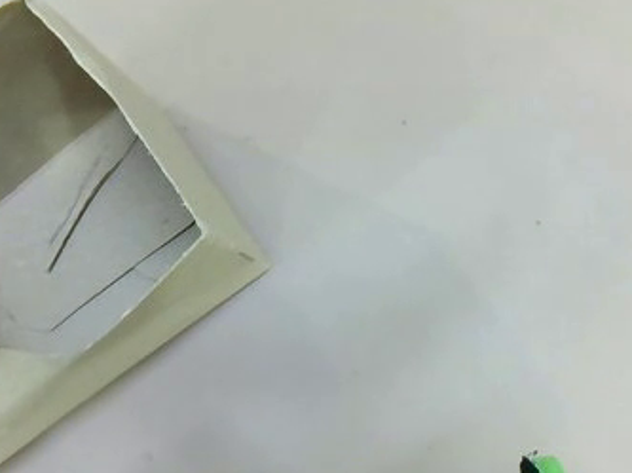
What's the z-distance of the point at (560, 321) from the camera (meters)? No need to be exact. 0.23
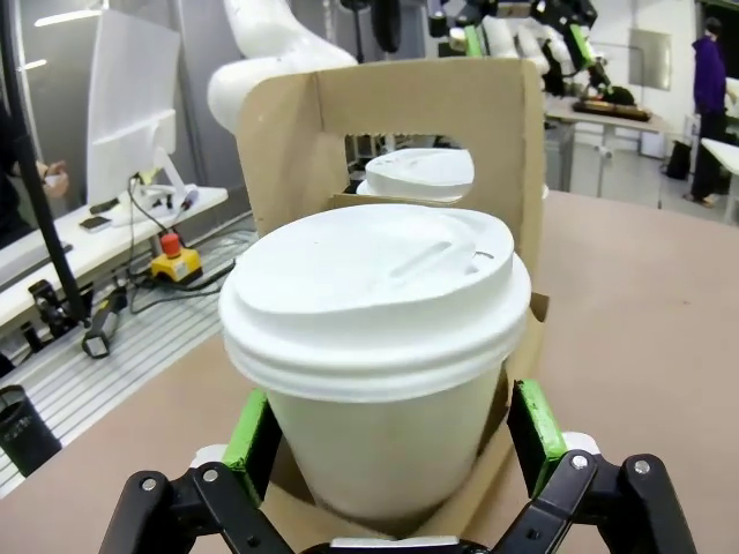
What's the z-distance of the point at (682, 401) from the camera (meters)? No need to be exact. 0.25
